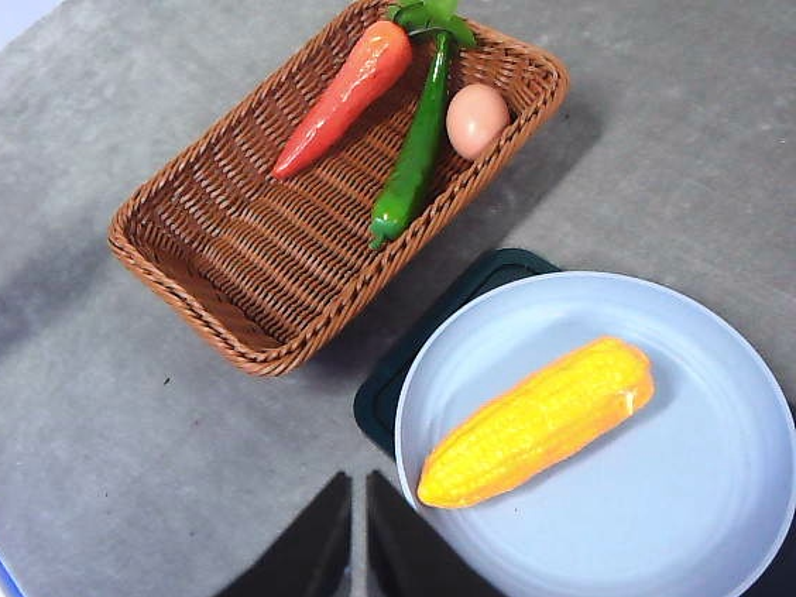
How wide does the hand have to open to take the corn?
=> It measures about 1.7 inches.
Which one is deeper in the image, the brown wicker basket or the corn?
=> Looks like the brown wicker basket.
Which is farther away in this picture, the red-orange carrot or the plate?
=> The red-orange carrot is more distant.
Estimate the actual length of the corn.
=> Somewhere around 5.3 inches.
